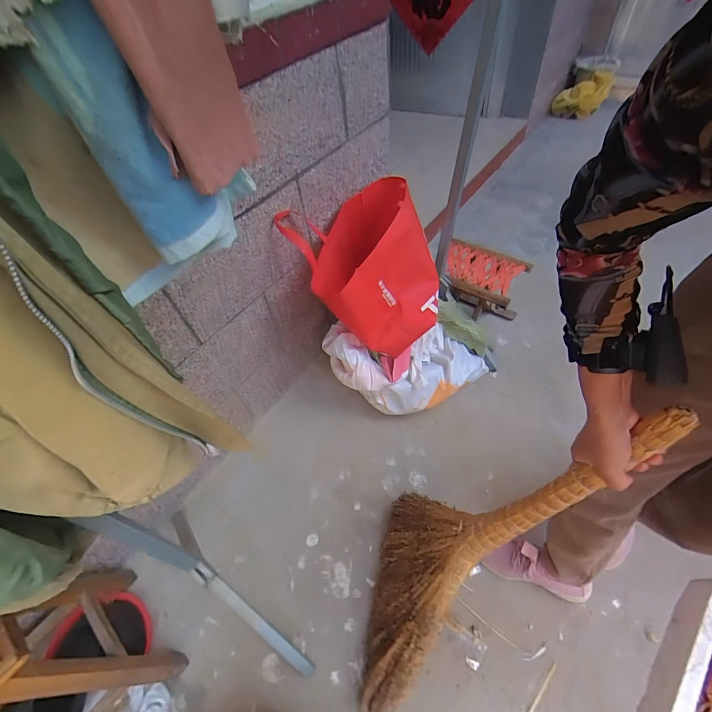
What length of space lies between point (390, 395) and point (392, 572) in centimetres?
42.8

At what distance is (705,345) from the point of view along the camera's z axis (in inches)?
16.86

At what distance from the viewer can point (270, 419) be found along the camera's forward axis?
114.9 cm

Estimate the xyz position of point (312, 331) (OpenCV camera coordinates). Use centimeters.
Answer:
(-13.8, -7.7, 119.8)

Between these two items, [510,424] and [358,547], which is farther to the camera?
[510,424]

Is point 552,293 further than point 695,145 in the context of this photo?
Yes

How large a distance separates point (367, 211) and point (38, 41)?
89.8 cm

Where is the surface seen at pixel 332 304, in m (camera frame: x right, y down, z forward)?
(-0.052, -0.117, 0.850)

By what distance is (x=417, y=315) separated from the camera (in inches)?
37.33

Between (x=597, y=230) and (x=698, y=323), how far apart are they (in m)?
0.21

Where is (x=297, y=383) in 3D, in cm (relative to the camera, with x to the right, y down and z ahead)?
(-19.4, 9.0, 122.9)

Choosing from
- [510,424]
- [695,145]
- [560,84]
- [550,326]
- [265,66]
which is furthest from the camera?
[560,84]

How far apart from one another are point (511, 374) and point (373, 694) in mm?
879

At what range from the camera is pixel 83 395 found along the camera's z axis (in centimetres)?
24.7

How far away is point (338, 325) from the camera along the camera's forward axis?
3.420 ft

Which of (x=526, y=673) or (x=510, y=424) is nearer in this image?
(x=526, y=673)

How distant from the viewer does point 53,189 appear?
29.9 cm

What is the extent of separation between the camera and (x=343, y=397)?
1.21m

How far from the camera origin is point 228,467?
3.466 feet

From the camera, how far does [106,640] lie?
71.1 centimetres

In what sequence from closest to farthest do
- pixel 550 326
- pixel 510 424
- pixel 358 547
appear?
pixel 358 547 → pixel 510 424 → pixel 550 326

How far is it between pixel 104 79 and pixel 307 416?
39.23 inches

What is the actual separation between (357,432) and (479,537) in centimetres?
56.1
